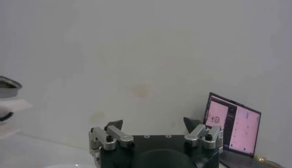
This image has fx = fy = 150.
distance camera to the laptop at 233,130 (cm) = 76
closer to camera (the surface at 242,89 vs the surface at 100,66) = surface at 100,66
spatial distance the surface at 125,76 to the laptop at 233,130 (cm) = 60
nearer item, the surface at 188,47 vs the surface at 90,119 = surface at 90,119
